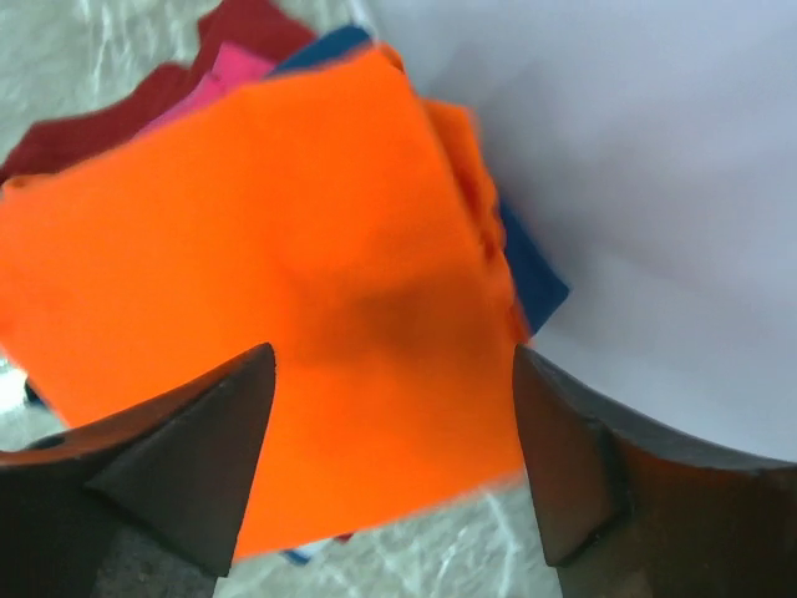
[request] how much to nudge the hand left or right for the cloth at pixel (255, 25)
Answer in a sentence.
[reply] Compared with the fingertips, the cloth at pixel (255, 25) sits off to the side by 9.8 cm left.
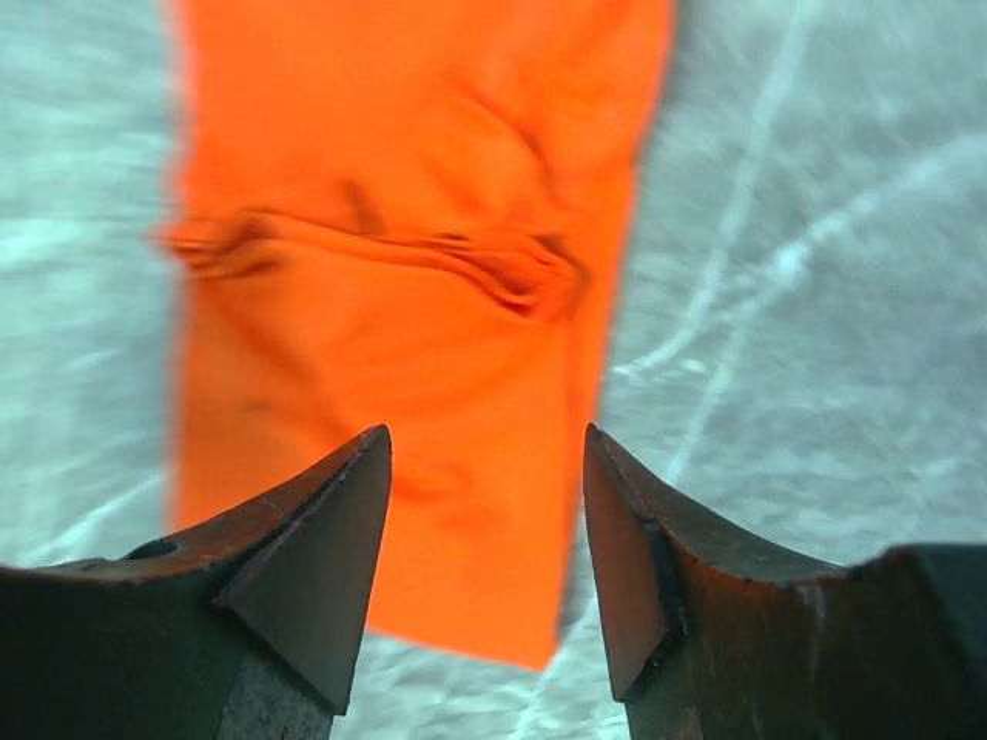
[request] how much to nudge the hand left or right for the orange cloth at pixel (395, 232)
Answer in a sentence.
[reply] Compared with the fingertips, the orange cloth at pixel (395, 232) sits off to the side by 4.0 cm left.
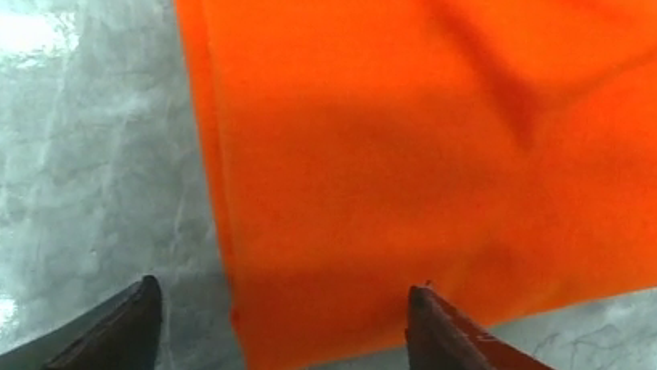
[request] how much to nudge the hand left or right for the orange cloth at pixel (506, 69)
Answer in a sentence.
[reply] Compared with the fingertips, the orange cloth at pixel (506, 69) sits off to the side by 5.4 cm right.
